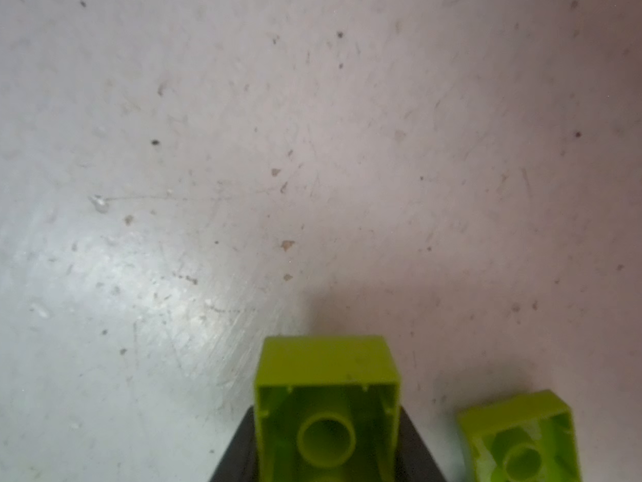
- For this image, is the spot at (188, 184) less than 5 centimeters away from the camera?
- No.
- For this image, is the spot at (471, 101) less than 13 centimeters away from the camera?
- Yes.
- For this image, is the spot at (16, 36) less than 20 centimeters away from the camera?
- Yes.
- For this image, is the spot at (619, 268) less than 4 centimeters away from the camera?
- No.
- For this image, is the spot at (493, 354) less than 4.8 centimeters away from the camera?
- No.
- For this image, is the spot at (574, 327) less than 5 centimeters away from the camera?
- No.
